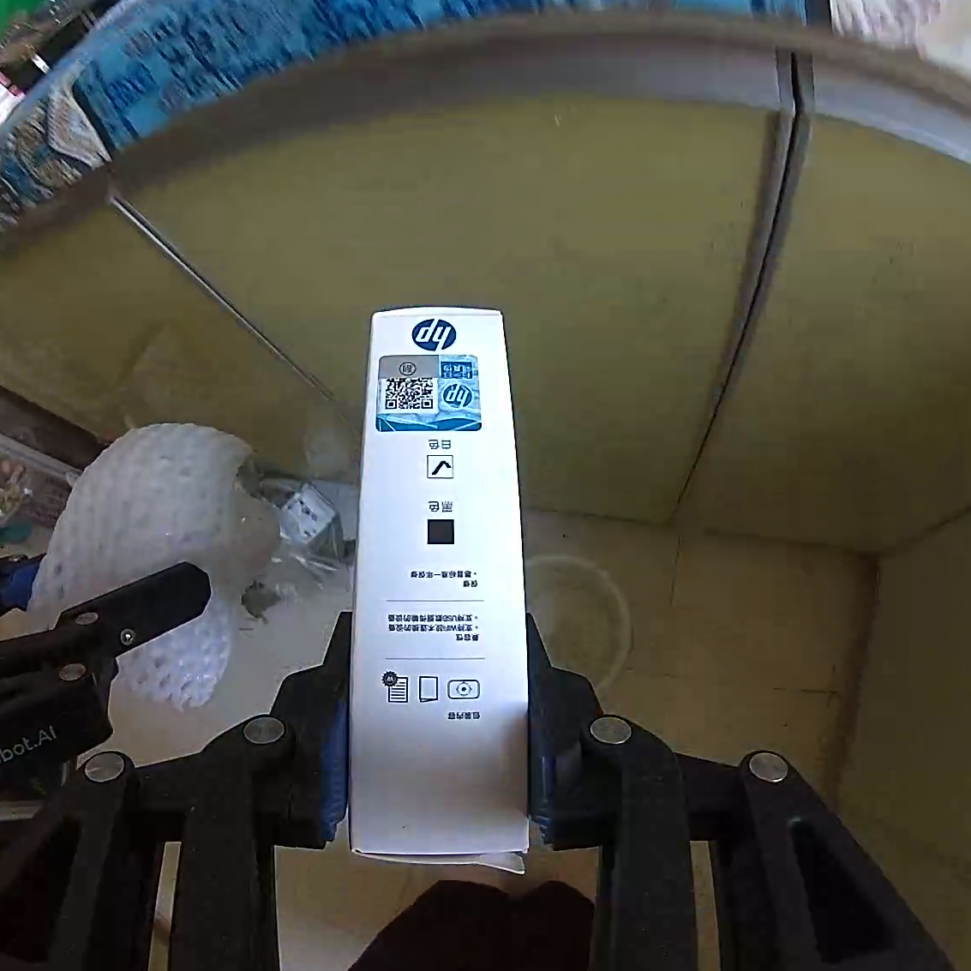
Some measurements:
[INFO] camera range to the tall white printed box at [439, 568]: 9.9 centimetres.
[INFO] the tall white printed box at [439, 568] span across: 3.2 centimetres.
